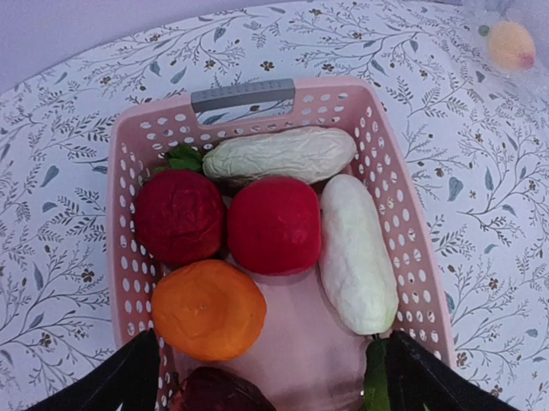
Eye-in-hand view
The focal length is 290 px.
What is the position of the grey handle expressed in the camera frame? Axes: x right, y up, z backward. Answer in metres.
[0.001, 0.084, -0.209]
